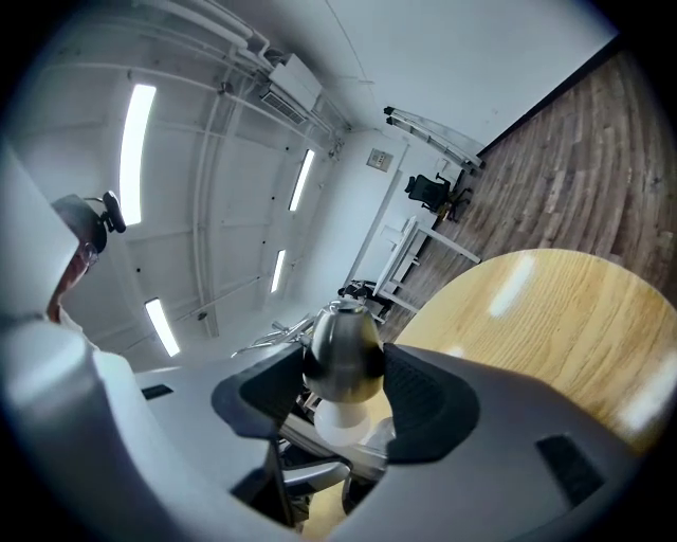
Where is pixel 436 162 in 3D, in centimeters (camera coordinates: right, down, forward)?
(231.3, -248.5, 305.9)

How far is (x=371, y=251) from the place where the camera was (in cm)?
438.4

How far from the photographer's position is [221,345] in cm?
341.7

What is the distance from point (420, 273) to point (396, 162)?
2.745 meters

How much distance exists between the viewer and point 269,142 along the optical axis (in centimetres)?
240.2

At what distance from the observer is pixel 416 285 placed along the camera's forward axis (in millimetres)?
2919

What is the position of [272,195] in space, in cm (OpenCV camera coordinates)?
(-148.4, -158.6, 322.1)

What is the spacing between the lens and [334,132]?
10.725 feet

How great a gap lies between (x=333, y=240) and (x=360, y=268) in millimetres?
1125

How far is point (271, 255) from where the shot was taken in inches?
165.86

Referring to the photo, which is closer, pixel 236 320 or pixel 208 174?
pixel 208 174

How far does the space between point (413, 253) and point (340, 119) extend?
387.9cm

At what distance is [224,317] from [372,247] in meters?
4.433

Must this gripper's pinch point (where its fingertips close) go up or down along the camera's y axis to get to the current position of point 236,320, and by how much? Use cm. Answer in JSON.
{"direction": "down", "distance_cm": 151.7}

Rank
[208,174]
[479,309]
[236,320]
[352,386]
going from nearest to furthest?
1. [352,386]
2. [479,309]
3. [208,174]
4. [236,320]

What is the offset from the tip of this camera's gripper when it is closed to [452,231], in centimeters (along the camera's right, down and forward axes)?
(191.8, -65.3, 223.5)

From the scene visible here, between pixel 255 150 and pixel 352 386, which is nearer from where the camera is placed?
pixel 352 386

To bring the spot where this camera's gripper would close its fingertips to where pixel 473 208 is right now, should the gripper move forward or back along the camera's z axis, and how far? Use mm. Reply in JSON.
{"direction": "forward", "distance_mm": 1722}

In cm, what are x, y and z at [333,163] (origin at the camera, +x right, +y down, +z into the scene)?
(-15.2, -284.9, 395.8)

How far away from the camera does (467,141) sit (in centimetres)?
189.0

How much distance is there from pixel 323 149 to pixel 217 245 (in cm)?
303.6

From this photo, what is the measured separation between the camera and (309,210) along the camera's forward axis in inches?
176.27

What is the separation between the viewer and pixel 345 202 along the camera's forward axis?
4.194 m

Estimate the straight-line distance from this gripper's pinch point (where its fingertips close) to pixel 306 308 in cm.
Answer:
603.2

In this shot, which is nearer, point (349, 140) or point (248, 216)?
point (248, 216)

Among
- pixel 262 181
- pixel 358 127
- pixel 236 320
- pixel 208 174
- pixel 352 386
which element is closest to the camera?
pixel 352 386

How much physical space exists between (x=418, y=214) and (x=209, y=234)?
4.477 metres
